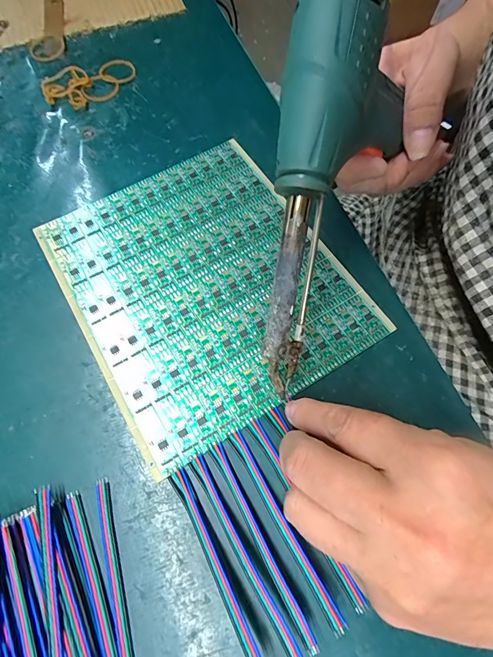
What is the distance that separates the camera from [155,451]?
0.193 metres

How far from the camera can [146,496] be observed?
0.615 feet

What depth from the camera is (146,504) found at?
0.186m

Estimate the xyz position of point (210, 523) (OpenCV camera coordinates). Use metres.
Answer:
(-0.018, 0.101, 0.184)

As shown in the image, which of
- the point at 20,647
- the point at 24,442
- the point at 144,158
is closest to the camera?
the point at 20,647

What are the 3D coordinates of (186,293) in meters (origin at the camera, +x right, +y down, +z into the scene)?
(-0.039, -0.023, 0.232)

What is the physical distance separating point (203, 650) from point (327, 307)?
0.187 m

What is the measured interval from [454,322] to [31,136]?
0.359 meters

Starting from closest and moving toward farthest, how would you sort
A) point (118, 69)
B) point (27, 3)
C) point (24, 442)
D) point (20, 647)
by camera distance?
point (20, 647) < point (24, 442) < point (118, 69) < point (27, 3)

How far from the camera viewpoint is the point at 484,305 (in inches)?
8.41

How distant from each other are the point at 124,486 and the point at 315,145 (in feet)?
0.639

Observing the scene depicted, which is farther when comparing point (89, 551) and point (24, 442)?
point (24, 442)

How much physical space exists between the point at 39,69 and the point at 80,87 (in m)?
0.054

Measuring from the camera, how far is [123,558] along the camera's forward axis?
17.6cm

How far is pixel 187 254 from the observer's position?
0.798 ft

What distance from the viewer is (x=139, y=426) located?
0.653 ft

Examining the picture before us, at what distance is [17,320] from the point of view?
0.227m

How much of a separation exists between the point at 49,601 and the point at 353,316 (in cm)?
21.3

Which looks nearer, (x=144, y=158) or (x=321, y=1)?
(x=321, y=1)

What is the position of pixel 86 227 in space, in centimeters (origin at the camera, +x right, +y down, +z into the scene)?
(-11.4, -7.2, 25.2)

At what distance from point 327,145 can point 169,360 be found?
0.142m

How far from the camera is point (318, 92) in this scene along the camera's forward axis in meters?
0.161

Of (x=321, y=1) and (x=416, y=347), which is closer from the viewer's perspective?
(x=321, y=1)
